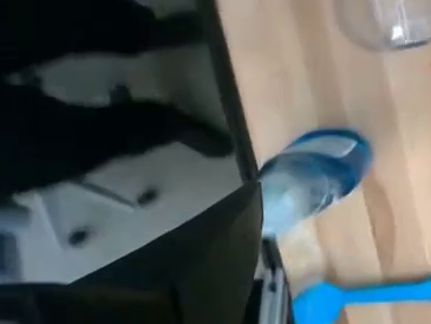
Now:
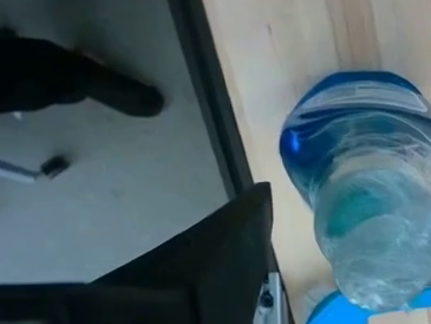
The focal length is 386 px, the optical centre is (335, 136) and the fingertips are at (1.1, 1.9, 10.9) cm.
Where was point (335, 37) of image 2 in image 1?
[317, 107]
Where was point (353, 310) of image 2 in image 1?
[331, 295]
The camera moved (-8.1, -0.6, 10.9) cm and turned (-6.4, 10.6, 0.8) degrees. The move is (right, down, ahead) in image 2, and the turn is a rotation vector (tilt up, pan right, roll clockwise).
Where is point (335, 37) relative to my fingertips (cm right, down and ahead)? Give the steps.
Same point in image 1: (317, 107)
Lens distortion: small
Without the rotation = (317, 107) rotated by (6.4, -10.6, -0.8) degrees = (242, 62)
Disparity in x = 242 - 335 = -93 px
Pixels from centre = 242 - 335 = -93 px
Depth = (focal length × move right - pixels from centre × move ahead) / disparity = (386 × (-8.1) - (-93) × 10.9) / (-93) = (-3126.6 - (-1013.7)) / (-93) = -2112.9 / (-93) = 22.7 cm
Right of the camera = (x - centre x) × depth / focal length = (335 - 335) × 22.7 / 386 = 0.0 cm
Down from the camera = (y - centre y) × depth / focal length = (37 - 136) × 22.7 / 386 = -5.8 cm
From the fingertips = (right, down, depth) - fingertips = (0.0, -5.8, 22.7) - (1.1, 1.9, 10.9) = (-1.1, -7.7, 11.8) cm
Is that point where the fingertips would close? no
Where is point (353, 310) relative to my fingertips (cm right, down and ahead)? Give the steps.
Same point in image 1: (331, 295)
Lens distortion: small
Without the rotation = (331, 295) rotated by (6.4, -10.6, -0.8) degrees = (262, 249)
Disparity in x = 262 - 353 = -91 px
Pixels from centre = 262 - 335 = -73 px
Depth = (focal length × move right - pixels from centre × move ahead) / disparity = (386 × (-8.1) - (-73) × 10.9) / (-91) = (-3126.6 - (-795.7)) / (-91) = -2330.9 / (-91) = 25.6 cm
Right of the camera = (x - centre x) × depth / focal length = (353 - 335) × 25.6 / 386 = 1.2 cm
Down from the camera = (y - centre y) × depth / focal length = (310 - 136) × 25.6 / 386 = 11.5 cm
From the fingertips = (right, down, depth) - fingertips = (1.2, 11.5, 25.6) - (1.1, 1.9, 10.9) = (0.1, 9.6, 14.7) cm
Is that point where the fingertips would close? no
